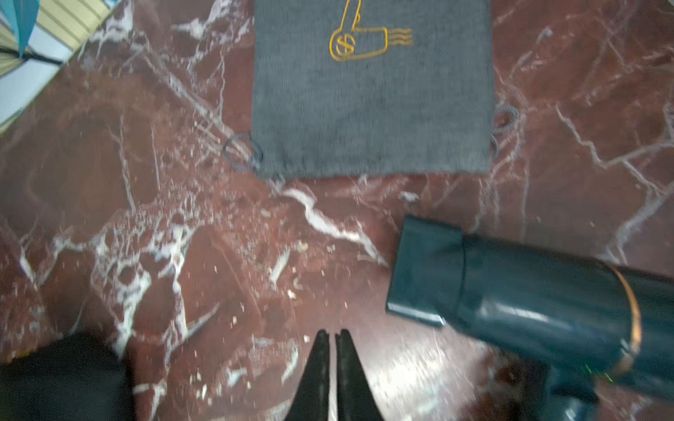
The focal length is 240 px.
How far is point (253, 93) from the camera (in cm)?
22.7
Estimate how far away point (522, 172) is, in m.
0.190
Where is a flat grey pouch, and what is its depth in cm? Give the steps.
Location: (372, 102)
Edge pixels: (252, 89), (494, 89)
Size in the image = 494 - 252 = 242 px
Physical size: about 20.6 cm
Depth = focal length * physical size / size in the image = 240 * 20.6 / 242 = 20.4 cm
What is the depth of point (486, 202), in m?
0.195
